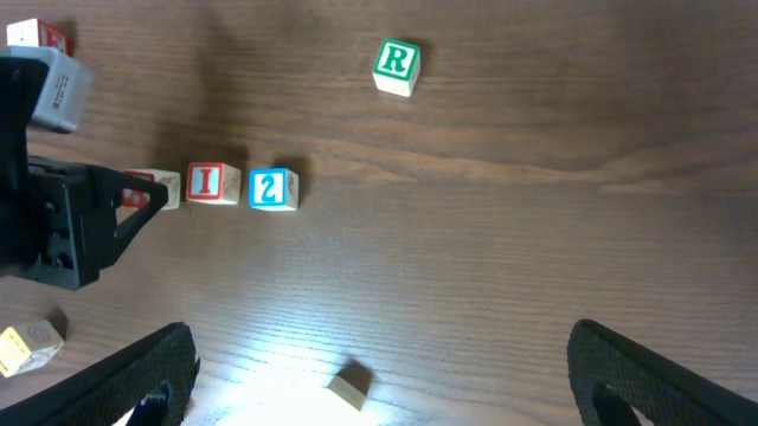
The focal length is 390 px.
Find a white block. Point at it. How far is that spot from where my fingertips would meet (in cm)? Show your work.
Where the fingertips would meet: pixel (374, 352), depth ~ 9.5 cm
White block: pixel (214, 178), depth ~ 30.0 cm
Forward = object depth - fingertip depth = 30.0 - 9.5 = 20.5 cm
Right of the fingertips ~ -12.5 cm
Down from the fingertips ~ -6.1 cm
Distance = sqrt(forward**2 + right**2 + down**2) = sqrt(20.5**2 + (-12.5)**2 + (-6.1)**2) = 24.8 cm
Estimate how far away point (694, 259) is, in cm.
27.8
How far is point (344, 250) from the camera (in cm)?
31.3
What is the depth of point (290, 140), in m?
0.33
